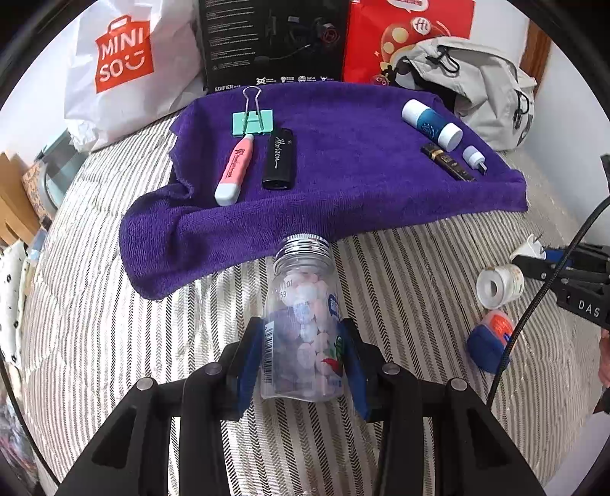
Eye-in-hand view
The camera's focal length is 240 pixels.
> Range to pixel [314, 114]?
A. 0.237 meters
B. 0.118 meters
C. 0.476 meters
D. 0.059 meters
A
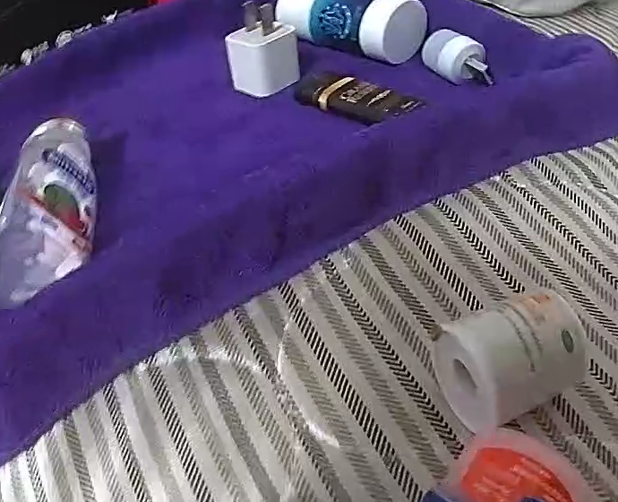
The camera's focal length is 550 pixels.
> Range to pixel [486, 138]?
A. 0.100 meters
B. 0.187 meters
B
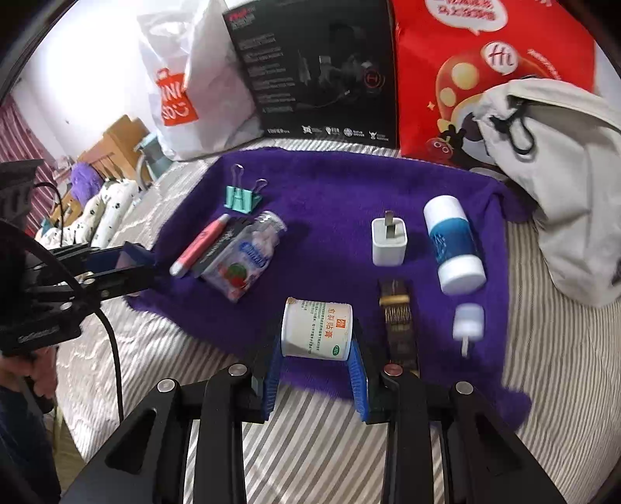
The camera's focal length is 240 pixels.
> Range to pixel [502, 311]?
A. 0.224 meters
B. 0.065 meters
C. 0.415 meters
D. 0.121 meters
D
